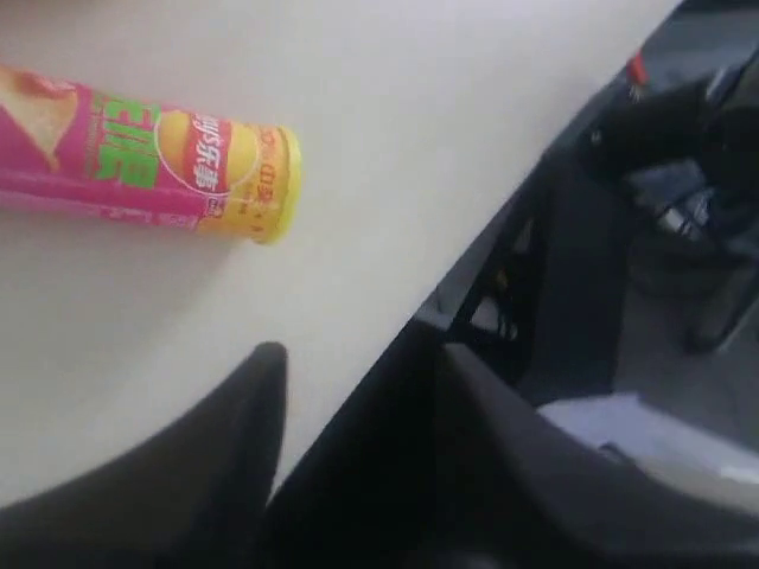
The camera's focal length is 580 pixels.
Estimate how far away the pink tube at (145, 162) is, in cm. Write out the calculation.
Actual size ≈ 5.9 cm
Edges: (136, 221), (154, 105)
Size in pixels = √((154 − 136)² + (221 − 105)²) = 117 px
Distance = focal length × actual size ÷ size in pixels = 580 × 5.9 ÷ 117 = 29.2 cm
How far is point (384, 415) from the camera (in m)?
0.40
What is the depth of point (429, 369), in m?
0.42
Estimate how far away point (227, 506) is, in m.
0.09
